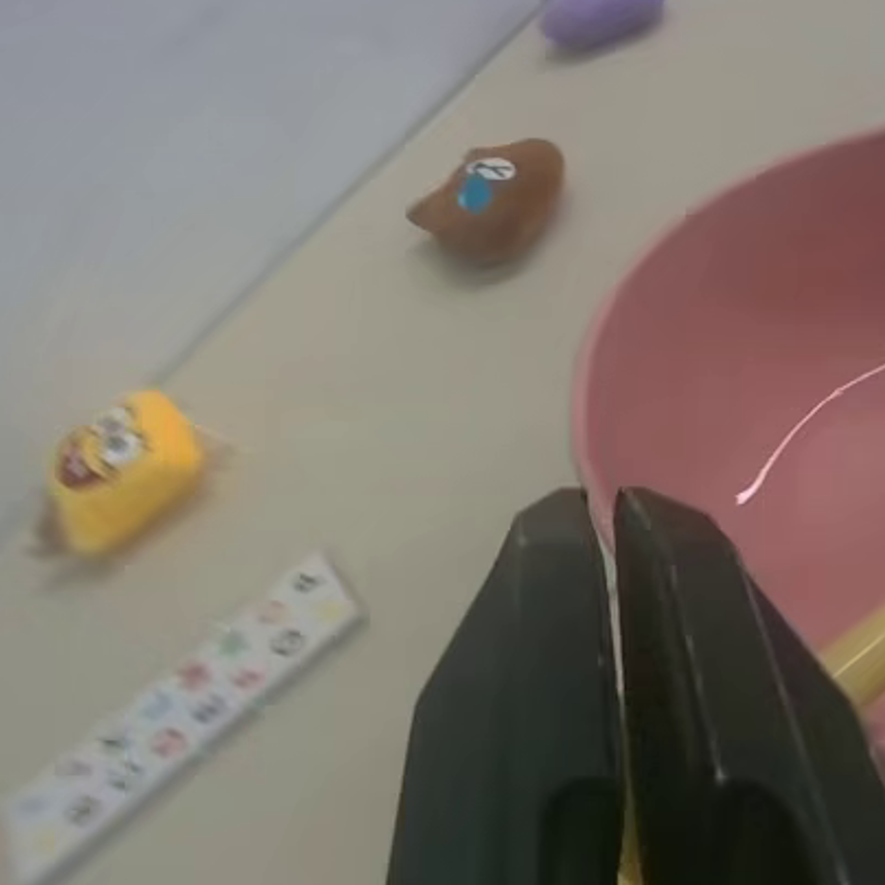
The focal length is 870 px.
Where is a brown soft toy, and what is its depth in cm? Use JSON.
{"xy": [489, 213], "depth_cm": 50.8}
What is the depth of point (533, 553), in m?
0.076
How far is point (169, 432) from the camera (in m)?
0.500
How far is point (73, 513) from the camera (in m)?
0.490
